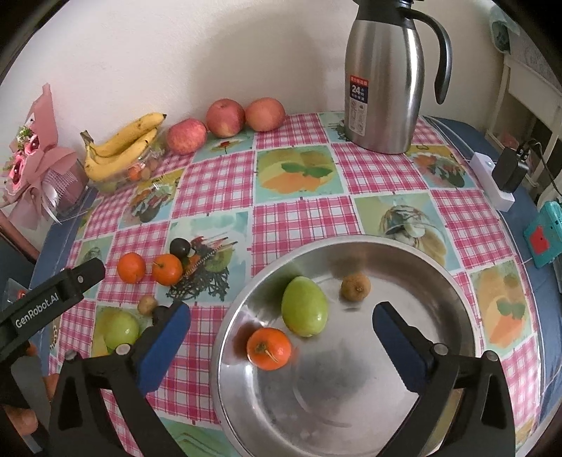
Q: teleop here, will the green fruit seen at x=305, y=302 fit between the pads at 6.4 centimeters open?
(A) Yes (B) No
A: A
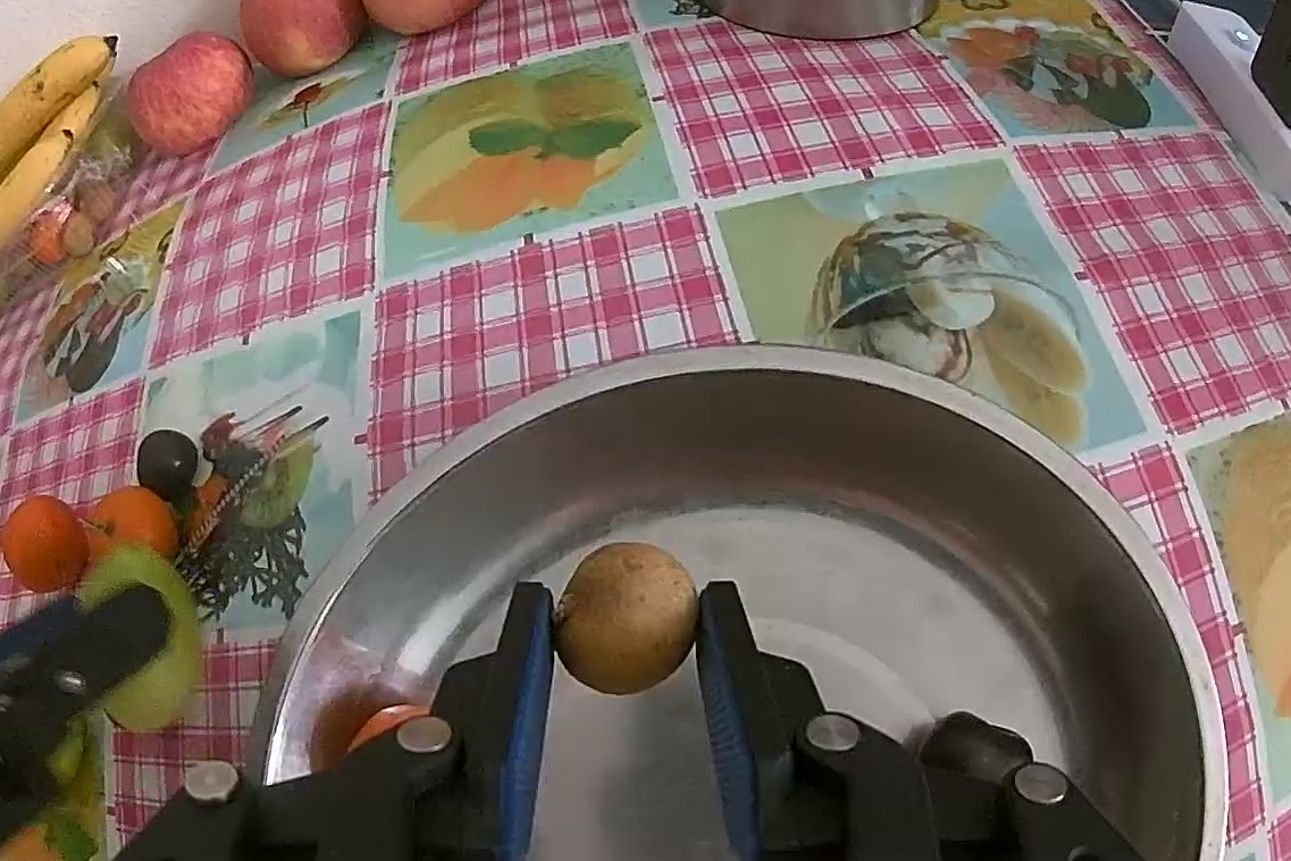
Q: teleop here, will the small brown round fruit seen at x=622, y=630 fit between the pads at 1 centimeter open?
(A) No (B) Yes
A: A
